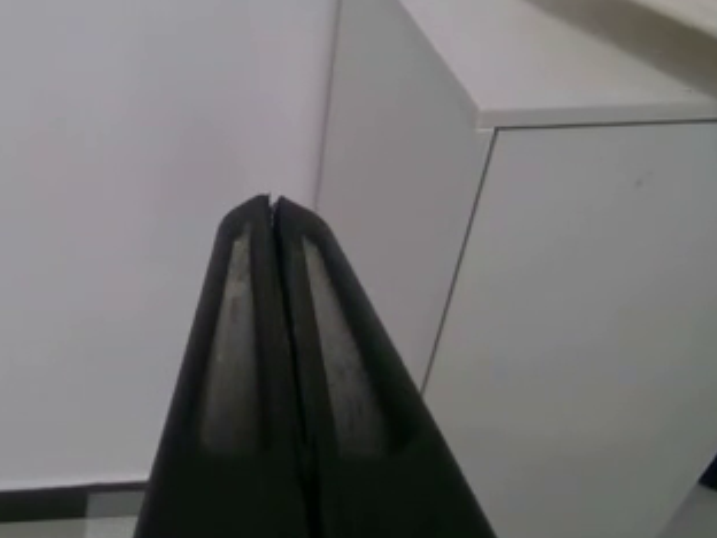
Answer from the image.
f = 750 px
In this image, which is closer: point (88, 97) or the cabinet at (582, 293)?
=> cabinet at (582, 293)
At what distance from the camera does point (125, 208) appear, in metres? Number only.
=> 0.705
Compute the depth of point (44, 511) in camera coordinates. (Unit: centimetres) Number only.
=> 98.6
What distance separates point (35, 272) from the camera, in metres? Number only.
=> 0.730
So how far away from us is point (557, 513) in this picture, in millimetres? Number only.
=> 659
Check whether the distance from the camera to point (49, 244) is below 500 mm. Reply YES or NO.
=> NO
